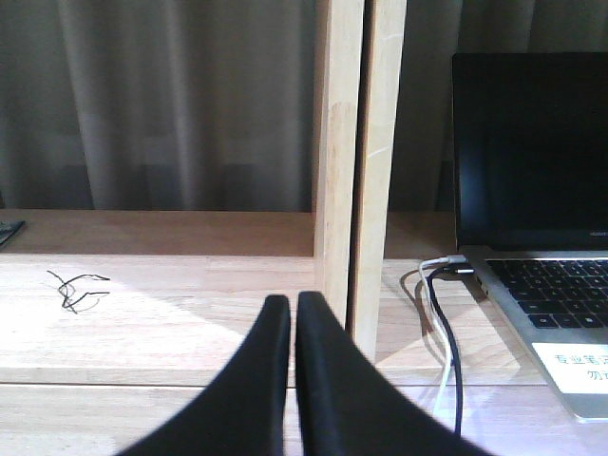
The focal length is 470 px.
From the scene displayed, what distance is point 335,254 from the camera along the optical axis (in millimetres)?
317

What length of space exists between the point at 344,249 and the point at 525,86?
0.34 m

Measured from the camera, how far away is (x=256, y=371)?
8.1 cm

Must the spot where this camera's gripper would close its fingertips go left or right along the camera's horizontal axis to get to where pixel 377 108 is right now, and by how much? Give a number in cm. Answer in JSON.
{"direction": "right", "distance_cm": 5.1}

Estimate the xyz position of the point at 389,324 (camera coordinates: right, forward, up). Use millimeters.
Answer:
(84, 410, -100)

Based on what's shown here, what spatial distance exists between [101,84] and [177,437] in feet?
2.12

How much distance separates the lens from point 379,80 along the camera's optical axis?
27.9 cm

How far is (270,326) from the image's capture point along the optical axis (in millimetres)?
98

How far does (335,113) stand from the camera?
11.13 inches

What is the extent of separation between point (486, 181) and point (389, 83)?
0.936ft

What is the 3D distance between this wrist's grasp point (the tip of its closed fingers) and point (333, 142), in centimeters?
18.5

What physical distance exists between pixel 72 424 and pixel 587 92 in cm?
59.9

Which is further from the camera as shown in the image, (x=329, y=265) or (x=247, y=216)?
(x=247, y=216)

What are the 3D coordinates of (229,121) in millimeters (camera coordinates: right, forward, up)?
(-89, 659, 123)

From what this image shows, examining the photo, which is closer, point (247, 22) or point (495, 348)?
point (495, 348)

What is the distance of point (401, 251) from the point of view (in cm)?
53.0

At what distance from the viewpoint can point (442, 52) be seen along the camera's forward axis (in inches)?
24.38

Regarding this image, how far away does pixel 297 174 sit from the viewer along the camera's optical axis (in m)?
0.68

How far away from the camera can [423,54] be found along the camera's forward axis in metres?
0.62

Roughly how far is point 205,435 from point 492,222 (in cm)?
50.5

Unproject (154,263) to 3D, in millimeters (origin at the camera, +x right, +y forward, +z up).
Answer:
(-145, 496, -58)

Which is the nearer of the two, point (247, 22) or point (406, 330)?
point (406, 330)

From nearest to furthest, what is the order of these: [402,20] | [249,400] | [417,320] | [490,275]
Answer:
[249,400], [402,20], [417,320], [490,275]

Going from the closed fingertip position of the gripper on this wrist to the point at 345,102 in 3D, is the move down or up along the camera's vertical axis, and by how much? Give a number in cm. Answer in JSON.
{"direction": "up", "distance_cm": 9.4}

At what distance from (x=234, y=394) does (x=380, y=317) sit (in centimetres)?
36.1

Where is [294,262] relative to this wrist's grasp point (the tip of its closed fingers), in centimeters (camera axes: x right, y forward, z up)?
(0.2, 37.6, -2.7)

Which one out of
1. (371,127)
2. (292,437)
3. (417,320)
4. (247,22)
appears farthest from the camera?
(247,22)
